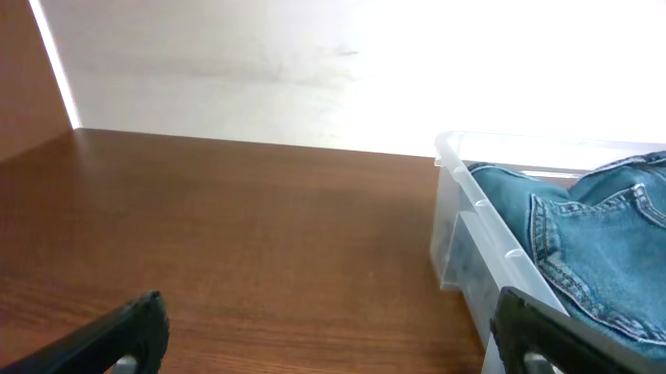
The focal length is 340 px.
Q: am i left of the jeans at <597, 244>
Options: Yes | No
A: Yes
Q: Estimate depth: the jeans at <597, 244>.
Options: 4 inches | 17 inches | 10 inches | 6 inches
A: 10 inches
